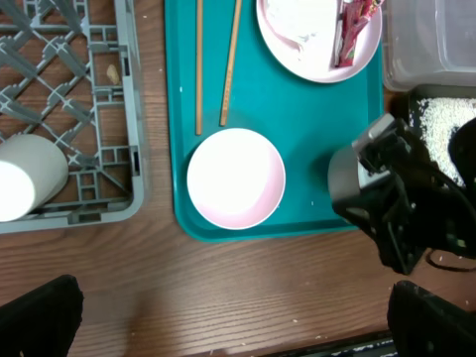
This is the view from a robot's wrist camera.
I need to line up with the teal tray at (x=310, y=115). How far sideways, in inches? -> right by 4.1 in
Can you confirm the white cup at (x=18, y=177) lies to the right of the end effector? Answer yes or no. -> no
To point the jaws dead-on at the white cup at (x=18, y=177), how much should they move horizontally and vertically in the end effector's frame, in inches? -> left by 7.3 in, down by 1.8 in
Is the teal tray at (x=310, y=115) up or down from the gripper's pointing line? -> down
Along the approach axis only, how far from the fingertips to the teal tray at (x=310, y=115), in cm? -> about 37.5 cm
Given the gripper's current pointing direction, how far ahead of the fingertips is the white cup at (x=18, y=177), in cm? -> about 17.4 cm
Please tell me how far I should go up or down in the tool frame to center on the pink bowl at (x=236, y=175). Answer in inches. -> down by 4.1 in
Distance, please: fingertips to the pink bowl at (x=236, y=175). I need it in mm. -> about 319 mm
